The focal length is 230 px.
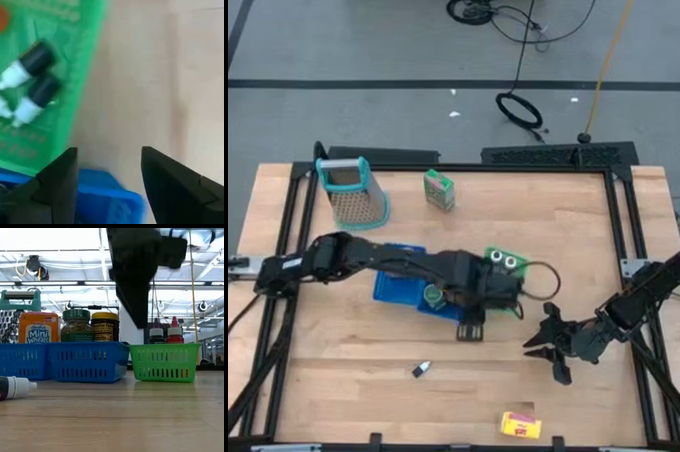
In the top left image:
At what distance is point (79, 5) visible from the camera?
14.3 centimetres

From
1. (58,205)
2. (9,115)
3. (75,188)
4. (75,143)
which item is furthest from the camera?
(75,143)

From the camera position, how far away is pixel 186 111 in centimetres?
19.3

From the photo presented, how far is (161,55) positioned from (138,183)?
107 millimetres

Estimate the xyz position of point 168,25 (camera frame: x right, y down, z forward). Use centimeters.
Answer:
(4.2, -6.5, 18.0)

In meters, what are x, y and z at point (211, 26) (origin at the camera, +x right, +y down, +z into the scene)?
(0.075, -0.065, 0.184)

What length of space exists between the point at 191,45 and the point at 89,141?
0.359 feet

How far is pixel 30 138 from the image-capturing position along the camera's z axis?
16.0 centimetres

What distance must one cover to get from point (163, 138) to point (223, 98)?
0.187ft

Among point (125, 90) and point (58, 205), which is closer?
point (58, 205)

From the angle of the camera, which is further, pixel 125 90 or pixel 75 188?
pixel 125 90

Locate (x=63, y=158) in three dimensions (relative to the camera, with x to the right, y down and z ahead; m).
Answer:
(-0.019, 0.018, 0.089)

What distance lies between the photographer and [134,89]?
0.610 ft

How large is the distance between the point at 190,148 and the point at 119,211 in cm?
7.8

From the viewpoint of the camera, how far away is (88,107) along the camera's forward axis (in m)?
0.185

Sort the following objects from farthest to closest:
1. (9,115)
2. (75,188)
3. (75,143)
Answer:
(75,143)
(9,115)
(75,188)

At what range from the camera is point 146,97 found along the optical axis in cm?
18.8

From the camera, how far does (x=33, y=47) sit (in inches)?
6.11

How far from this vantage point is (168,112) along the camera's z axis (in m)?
0.191

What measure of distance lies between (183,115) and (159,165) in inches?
4.55

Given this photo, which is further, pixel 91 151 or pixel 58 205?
pixel 91 151

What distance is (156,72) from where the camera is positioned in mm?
185

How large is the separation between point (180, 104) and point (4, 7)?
154mm
